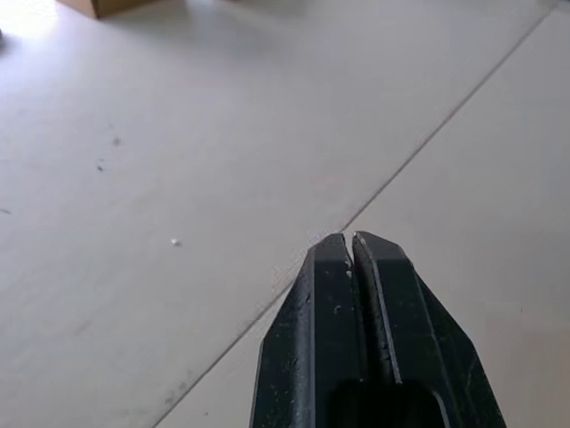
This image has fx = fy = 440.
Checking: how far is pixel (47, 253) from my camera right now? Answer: Approximately 20.6 cm
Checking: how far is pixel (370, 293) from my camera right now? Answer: Approximately 7.1 cm
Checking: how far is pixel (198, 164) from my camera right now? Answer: Approximately 24.9 cm
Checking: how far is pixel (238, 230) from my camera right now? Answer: Approximately 22.2 cm
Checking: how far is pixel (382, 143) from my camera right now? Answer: Approximately 27.3 cm
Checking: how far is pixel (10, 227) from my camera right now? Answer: Approximately 21.4 cm
